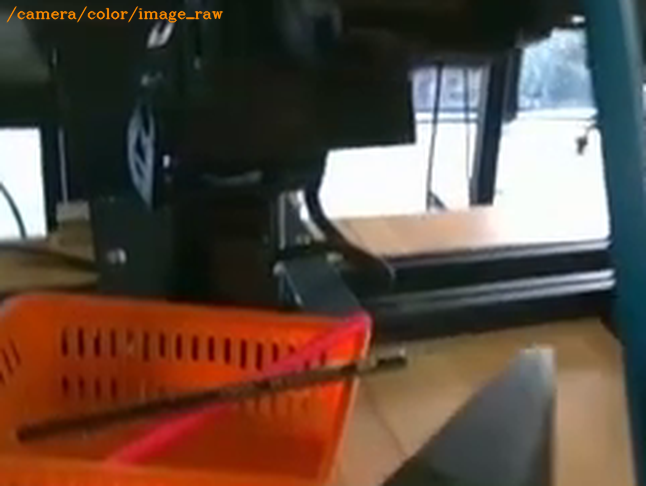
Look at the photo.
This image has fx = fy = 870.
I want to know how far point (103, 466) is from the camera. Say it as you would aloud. twelve inches
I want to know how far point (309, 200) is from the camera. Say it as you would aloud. eighteen inches
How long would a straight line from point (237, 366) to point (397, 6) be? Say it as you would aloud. ten inches
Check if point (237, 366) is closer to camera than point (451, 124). yes
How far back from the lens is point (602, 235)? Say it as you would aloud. twenty-three inches
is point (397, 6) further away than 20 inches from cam no
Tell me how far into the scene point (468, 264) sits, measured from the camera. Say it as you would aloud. twenty-one inches
